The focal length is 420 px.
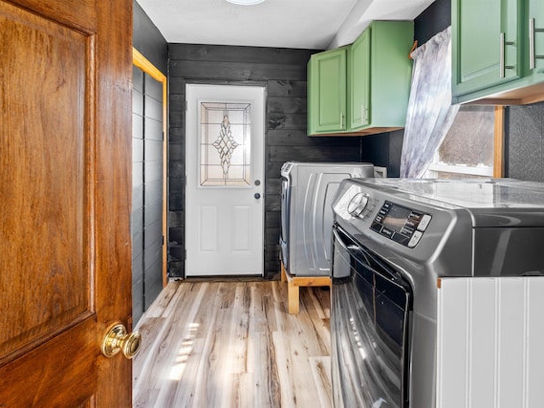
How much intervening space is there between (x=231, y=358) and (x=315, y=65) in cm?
259

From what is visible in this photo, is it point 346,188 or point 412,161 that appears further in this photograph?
point 412,161

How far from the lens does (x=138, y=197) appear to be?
3.15 metres

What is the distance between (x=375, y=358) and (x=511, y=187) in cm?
73

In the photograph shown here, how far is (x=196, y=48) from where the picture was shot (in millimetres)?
4126

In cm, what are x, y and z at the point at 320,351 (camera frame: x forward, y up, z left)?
(264, -92, -31)

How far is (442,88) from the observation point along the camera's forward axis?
92.3 inches

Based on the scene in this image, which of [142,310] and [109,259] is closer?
[109,259]

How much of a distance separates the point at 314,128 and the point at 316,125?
6 cm

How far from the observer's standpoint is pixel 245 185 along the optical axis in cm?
429

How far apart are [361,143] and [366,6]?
1690 millimetres

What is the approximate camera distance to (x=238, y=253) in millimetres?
4339

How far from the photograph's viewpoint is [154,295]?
3.64m

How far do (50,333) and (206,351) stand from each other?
2096mm

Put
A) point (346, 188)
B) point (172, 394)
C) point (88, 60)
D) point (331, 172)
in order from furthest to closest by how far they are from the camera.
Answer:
1. point (331, 172)
2. point (172, 394)
3. point (346, 188)
4. point (88, 60)

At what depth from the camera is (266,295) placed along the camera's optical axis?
12.5 ft

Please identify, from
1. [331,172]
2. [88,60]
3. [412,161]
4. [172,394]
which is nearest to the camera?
[88,60]

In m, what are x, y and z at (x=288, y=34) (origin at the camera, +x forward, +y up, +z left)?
(3.82, 1.54, -0.15)

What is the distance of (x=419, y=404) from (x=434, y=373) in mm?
80

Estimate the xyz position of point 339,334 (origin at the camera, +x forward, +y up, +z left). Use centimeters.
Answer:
(140, -44, -23)

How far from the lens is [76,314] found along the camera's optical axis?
0.73 metres

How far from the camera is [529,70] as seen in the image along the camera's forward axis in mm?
1171

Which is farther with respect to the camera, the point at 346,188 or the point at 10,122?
the point at 346,188
